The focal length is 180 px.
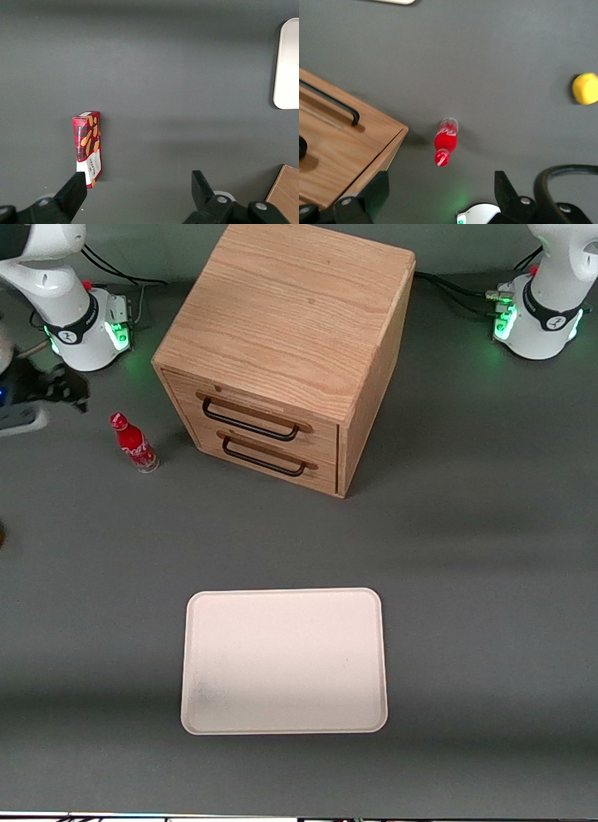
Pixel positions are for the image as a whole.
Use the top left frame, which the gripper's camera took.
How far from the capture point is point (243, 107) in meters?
0.54

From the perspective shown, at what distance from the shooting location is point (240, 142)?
0.56 m

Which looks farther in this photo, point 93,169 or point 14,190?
point 14,190

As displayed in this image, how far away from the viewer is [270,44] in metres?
0.52

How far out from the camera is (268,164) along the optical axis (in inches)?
22.63

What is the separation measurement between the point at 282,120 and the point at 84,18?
65.6 centimetres

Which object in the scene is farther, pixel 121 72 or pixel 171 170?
pixel 171 170

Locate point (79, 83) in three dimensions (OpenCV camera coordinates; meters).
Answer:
(-0.206, -0.091, 0.526)

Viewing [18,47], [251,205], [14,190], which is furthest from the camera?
[14,190]

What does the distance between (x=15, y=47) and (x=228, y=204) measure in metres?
0.64

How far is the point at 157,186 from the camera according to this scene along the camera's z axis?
1.921 feet

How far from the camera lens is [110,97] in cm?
53.4

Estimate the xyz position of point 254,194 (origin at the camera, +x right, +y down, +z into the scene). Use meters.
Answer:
(0.346, 0.269, 0.600)

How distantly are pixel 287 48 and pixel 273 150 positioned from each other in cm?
30.5

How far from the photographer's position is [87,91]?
0.53 metres

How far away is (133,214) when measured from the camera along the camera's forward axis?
1.968 ft

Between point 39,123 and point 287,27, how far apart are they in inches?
30.11
